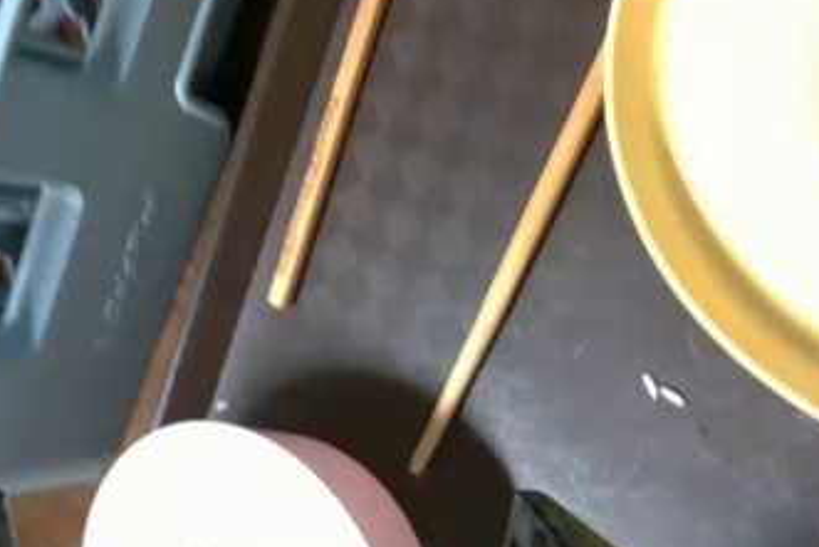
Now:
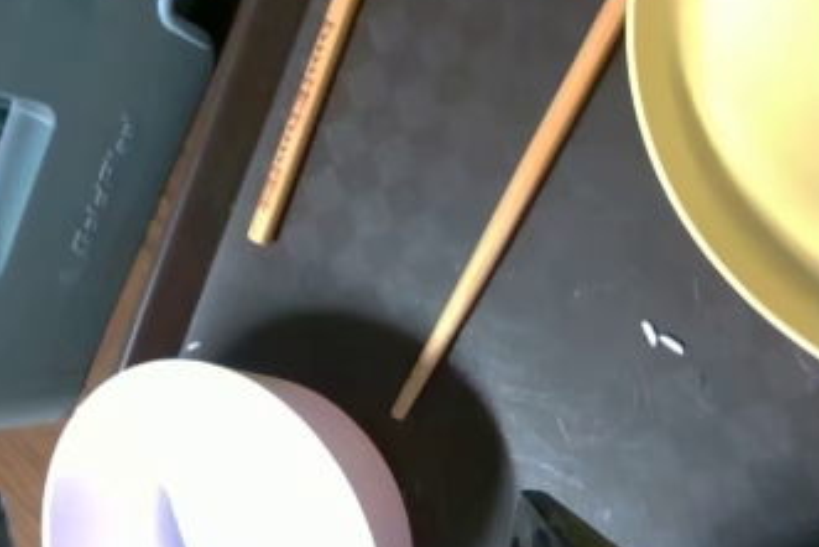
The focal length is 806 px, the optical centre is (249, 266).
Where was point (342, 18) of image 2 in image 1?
[347, 94]
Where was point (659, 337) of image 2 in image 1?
[660, 390]
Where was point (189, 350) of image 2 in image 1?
[217, 409]
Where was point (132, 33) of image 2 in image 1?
[152, 116]
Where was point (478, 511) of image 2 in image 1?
out of view
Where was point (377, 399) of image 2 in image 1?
[394, 455]
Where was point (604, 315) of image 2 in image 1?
[607, 369]
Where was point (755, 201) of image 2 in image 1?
[743, 257]
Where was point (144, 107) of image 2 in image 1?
[167, 182]
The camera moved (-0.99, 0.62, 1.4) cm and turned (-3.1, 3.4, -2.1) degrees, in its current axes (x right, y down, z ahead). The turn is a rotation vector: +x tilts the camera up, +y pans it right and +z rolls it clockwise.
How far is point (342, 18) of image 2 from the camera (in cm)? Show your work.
Same point in image 1: (347, 94)
Lens distortion: small
Without the rotation = (347, 94) rotated by (3.1, -3.4, 2.1) degrees = (307, 52)
Disparity in x = 307 - 342 = -35 px
Pixels from centre = 307 - 249 = 58 px
Depth = (focal length · move right - pixels from centre · move ahead) / disparity = (806 · (-0.99) - 58 · 1.4) / (-35) = (-797.94 - 81.2) / (-35) = -879.14 / (-35) = 25.1 cm
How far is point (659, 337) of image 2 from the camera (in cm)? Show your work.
Same point in image 1: (660, 390)
Lens distortion: small
Without the rotation = (660, 390) rotated by (3.1, -3.4, 2.1) degrees = (595, 356)
Disparity in x = 595 - 659 = -64 px
Pixels from centre = 595 - 249 = 346 px
Depth = (focal length · move right - pixels from centre · move ahead) / disparity = (806 · (-0.99) - 346 · 1.4) / (-64) = (-797.94 - 484.4) / (-64) = -1282.34 / (-64) = 20.0 cm
